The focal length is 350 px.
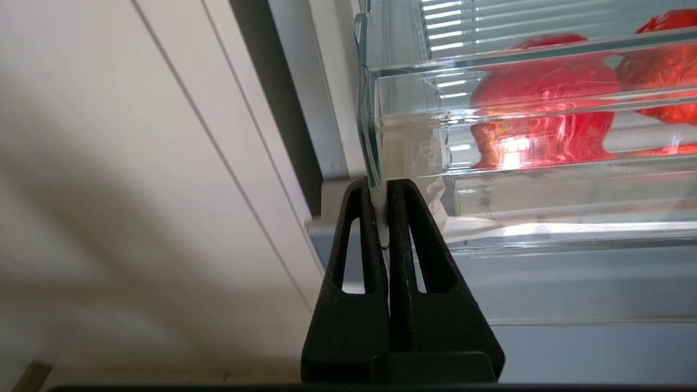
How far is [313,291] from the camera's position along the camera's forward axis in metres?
0.591

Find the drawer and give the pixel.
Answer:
[413,124]

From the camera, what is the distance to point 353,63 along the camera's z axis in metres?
0.274
